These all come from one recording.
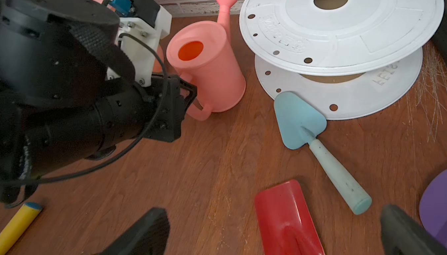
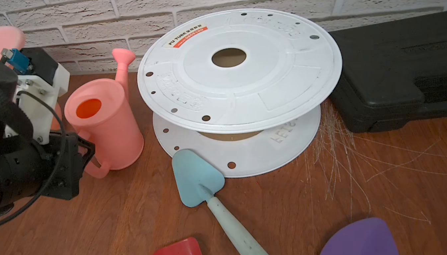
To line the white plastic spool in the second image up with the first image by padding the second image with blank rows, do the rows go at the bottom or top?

Bottom

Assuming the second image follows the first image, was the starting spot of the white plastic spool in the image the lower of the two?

No

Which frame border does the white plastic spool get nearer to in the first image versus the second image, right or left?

Right

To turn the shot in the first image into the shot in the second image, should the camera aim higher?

Yes

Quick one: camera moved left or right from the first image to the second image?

Right

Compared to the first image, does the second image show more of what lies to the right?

Yes

